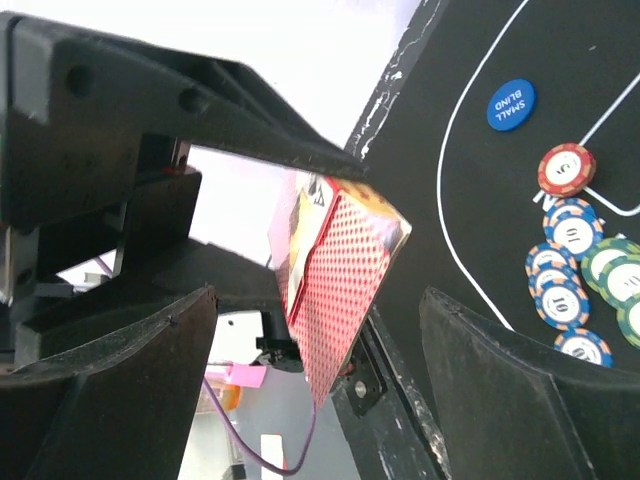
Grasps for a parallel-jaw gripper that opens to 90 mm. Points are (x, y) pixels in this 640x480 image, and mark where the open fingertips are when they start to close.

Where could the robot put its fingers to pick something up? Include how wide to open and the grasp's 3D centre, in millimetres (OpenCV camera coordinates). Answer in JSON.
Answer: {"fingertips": [[549, 208], [595, 136]], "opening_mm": 63, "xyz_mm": [202, -56, 312]}

